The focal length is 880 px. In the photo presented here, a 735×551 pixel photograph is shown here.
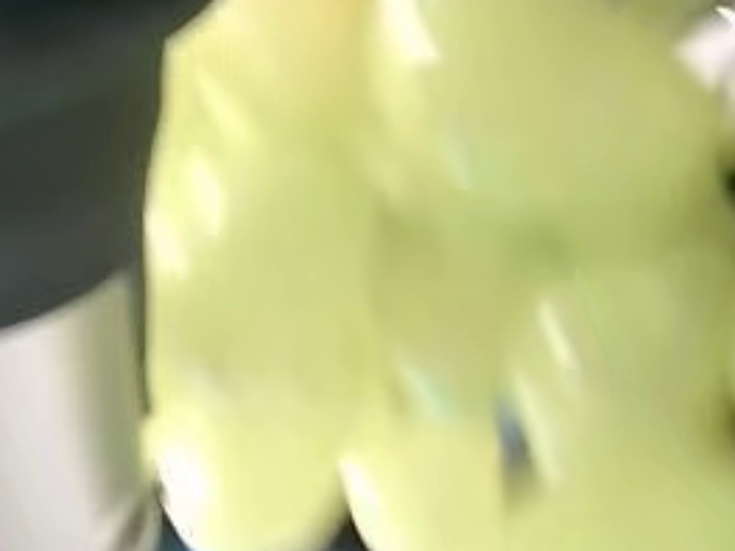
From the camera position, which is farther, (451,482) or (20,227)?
(451,482)

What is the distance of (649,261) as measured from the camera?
0.08m

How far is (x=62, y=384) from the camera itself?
0.239ft

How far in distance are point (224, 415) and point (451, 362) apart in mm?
27

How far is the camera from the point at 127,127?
0.207ft

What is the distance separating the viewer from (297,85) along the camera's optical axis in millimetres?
91

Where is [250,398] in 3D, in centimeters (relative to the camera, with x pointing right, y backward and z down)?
(-1.3, -9.8, 1.3)

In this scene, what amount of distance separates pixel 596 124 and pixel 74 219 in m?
0.05

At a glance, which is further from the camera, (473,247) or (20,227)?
(473,247)

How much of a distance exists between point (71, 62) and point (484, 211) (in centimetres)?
4.4

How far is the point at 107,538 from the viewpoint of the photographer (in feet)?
0.28

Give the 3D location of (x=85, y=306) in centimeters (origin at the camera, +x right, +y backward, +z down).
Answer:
(-2.3, -7.1, 0.2)

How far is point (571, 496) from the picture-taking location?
85mm

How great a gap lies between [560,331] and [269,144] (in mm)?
35

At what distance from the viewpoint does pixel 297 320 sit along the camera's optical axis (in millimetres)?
94

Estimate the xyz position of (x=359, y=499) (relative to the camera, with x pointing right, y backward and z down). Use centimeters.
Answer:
(-0.1, -10.4, 2.5)

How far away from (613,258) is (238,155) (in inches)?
1.54

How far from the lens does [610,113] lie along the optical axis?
0.08 meters

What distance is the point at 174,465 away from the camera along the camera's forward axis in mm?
108

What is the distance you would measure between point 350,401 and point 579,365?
0.090ft
